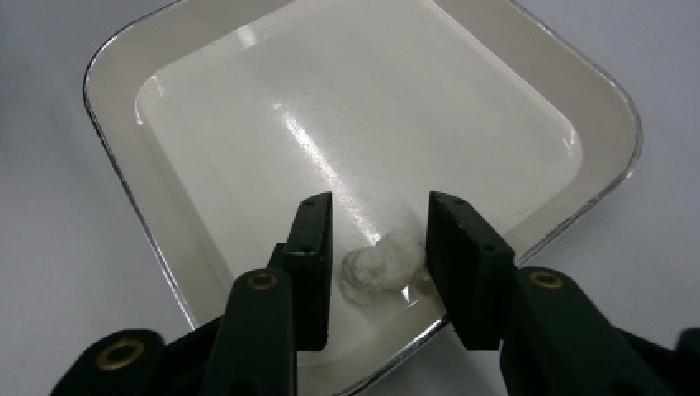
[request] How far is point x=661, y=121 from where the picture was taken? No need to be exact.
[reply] 0.13 meters.
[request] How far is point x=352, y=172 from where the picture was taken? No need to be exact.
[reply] 0.13 meters.
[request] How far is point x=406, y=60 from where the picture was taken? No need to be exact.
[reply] 0.14 meters.
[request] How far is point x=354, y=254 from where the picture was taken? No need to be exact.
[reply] 0.11 meters.
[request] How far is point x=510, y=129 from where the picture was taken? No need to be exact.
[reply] 0.13 meters.
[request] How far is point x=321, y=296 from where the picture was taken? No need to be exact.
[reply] 0.07 meters.
